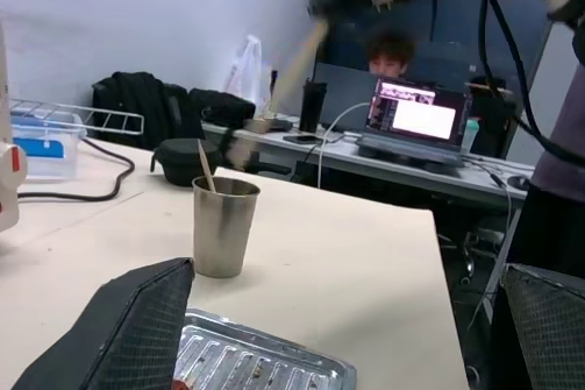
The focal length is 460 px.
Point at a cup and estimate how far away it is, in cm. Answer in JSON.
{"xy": [222, 212], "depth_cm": 40.6}
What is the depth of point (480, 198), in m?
1.35
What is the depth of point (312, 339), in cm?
36.1
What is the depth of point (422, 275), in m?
0.54
